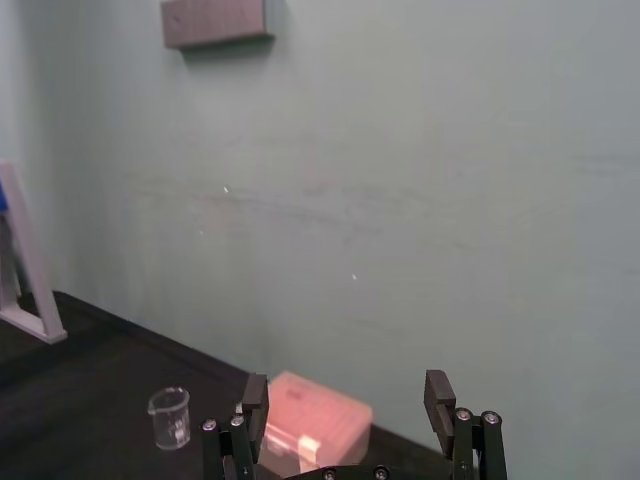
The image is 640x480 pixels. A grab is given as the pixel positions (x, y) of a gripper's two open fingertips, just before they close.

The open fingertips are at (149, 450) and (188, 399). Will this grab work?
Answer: Yes

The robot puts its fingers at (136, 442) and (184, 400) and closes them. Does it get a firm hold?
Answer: Yes

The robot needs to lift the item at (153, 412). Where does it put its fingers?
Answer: [[139, 430], [200, 415]]

